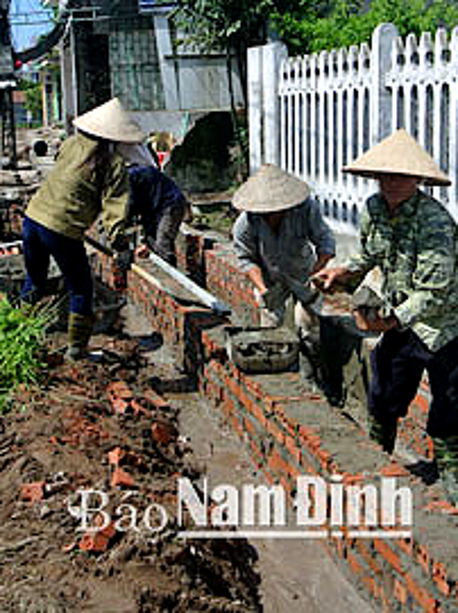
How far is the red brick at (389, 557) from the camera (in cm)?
345.1
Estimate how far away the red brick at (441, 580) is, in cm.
306.1
